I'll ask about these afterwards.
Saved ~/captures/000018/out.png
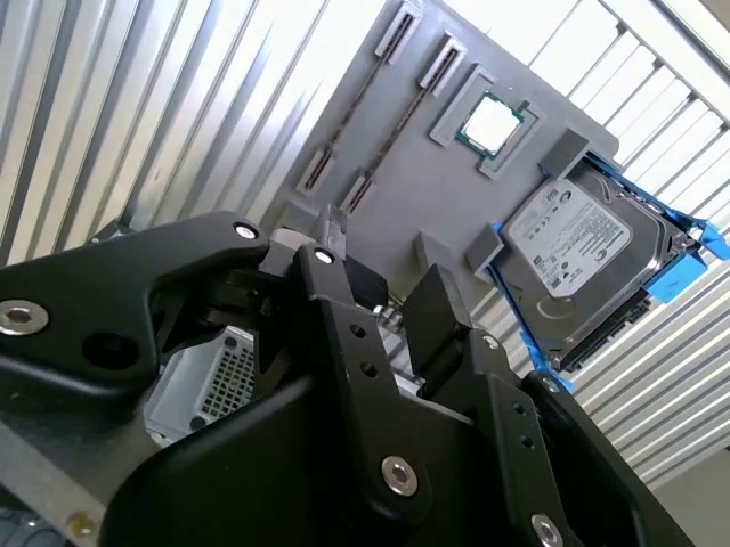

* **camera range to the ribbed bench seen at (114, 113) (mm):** 336
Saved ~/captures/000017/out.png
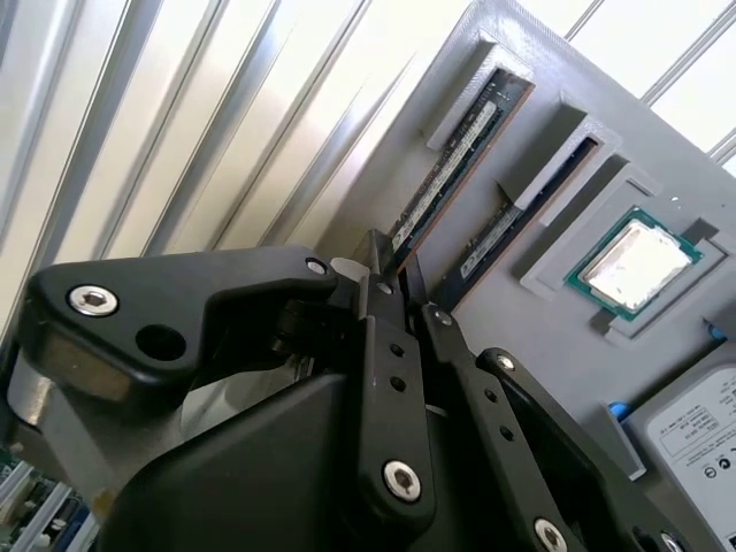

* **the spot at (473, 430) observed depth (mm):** 81
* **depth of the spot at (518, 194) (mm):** 156
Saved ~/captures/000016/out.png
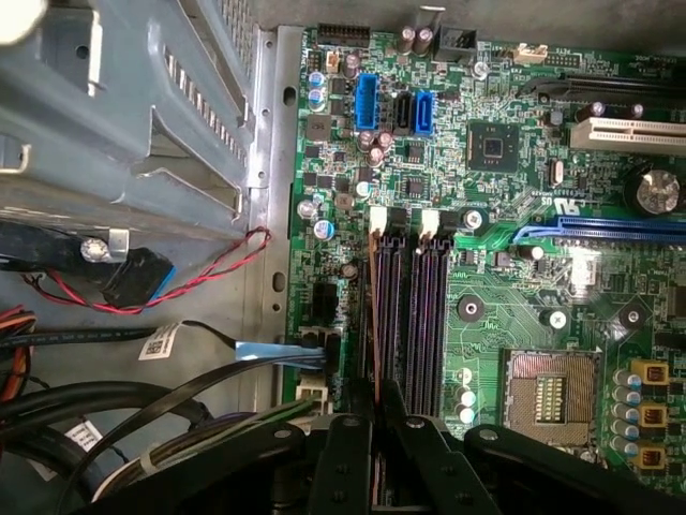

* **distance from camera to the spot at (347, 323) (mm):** 182
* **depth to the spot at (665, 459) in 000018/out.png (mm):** 535
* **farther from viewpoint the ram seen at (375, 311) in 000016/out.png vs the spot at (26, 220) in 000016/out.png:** ram seen at (375, 311) in 000016/out.png
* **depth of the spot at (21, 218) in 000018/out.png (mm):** 379
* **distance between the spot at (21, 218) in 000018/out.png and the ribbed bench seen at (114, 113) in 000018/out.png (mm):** 134
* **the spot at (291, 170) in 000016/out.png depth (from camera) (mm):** 192
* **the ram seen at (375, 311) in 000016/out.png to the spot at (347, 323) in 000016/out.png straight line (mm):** 22
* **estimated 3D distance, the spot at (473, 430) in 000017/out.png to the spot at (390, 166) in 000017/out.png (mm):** 113
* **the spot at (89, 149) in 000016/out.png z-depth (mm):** 63
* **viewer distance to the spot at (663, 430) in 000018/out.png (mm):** 510
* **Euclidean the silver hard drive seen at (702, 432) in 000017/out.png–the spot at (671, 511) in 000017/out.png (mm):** 34
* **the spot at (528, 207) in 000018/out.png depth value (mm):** 348
